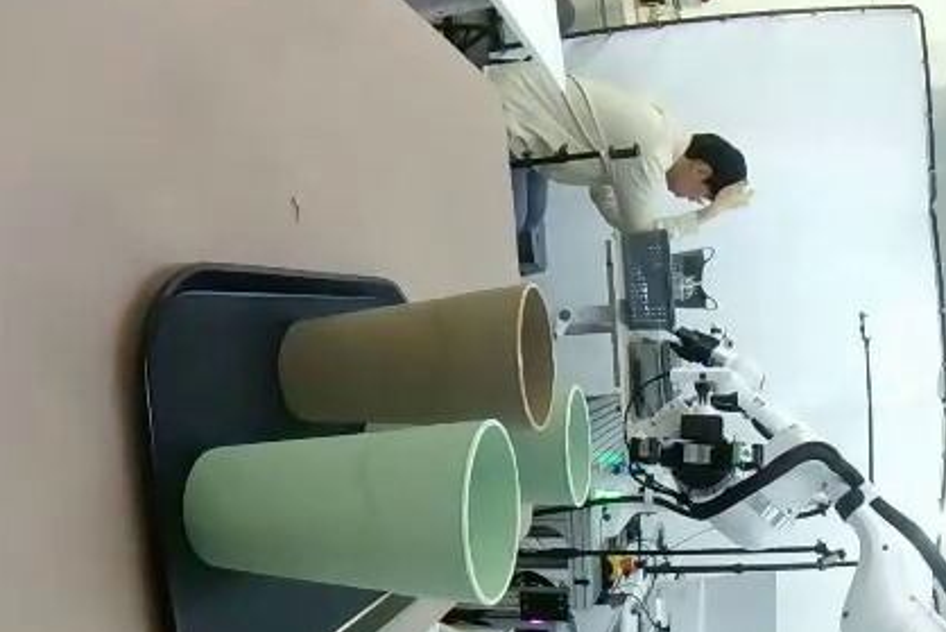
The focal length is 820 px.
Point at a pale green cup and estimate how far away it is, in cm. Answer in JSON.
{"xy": [408, 510], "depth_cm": 35.7}
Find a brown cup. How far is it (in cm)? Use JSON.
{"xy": [462, 356], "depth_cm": 44.3}
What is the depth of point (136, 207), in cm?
36.4
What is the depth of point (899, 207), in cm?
296.5
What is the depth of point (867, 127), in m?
2.92
